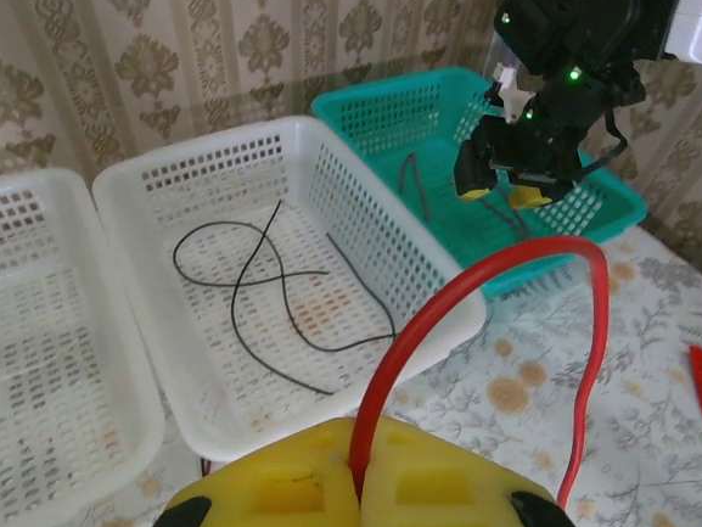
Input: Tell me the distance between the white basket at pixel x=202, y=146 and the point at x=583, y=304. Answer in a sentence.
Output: It's about 47.5 cm.
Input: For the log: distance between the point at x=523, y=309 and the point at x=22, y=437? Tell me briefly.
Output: Roughly 51.1 cm.
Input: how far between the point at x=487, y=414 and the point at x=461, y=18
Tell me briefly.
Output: approx 58.5 cm
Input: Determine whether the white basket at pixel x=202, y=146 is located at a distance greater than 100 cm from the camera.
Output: no
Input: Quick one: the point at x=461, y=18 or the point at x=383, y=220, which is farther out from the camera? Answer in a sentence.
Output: The point at x=461, y=18 is the more distant one.
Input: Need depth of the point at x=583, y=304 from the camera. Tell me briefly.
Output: Approximately 55.5 cm.
